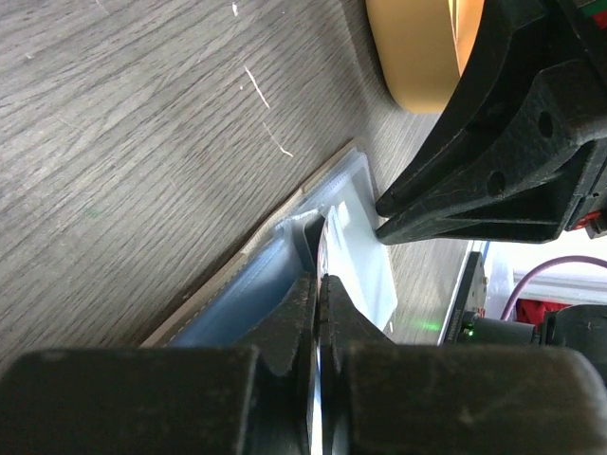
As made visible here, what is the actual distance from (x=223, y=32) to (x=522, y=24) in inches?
3.44

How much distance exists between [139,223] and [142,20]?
0.052 metres

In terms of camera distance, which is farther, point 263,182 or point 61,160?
point 263,182

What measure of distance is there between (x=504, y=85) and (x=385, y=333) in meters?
0.160

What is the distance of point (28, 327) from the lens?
8.8 centimetres

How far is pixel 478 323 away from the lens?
36.4 centimetres

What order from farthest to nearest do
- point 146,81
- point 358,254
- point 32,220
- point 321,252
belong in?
point 358,254, point 321,252, point 146,81, point 32,220

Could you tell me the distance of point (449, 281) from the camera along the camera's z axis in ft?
1.175

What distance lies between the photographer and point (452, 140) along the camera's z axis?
0.509 ft

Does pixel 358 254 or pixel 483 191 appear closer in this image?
pixel 483 191

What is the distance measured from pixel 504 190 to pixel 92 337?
0.128 m

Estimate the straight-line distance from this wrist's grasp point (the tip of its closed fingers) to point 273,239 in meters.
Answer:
0.021

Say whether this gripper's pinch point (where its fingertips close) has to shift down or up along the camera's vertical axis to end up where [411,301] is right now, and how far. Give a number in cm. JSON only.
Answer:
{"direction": "down", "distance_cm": 3.3}

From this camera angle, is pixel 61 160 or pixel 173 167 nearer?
pixel 61 160

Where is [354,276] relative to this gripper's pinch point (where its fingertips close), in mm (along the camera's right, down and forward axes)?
(20, 4, 43)

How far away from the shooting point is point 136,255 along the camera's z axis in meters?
0.108

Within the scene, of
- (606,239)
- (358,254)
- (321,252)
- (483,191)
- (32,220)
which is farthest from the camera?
(606,239)

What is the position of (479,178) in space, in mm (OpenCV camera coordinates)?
(63, -17, 143)

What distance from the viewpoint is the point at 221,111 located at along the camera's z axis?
0.424ft

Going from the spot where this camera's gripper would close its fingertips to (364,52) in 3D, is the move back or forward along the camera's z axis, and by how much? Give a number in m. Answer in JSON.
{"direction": "forward", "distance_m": 0.056}

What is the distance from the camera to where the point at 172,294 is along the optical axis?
0.118 m

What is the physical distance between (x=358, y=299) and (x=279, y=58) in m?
0.111

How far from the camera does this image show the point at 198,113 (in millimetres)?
122

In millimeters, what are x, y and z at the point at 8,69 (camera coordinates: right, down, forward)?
(-58, -31, 83)

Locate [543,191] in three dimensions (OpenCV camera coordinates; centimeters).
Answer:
(9.5, -1.4, 15.7)

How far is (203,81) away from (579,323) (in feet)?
1.065

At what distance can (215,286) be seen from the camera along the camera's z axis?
0.131 meters
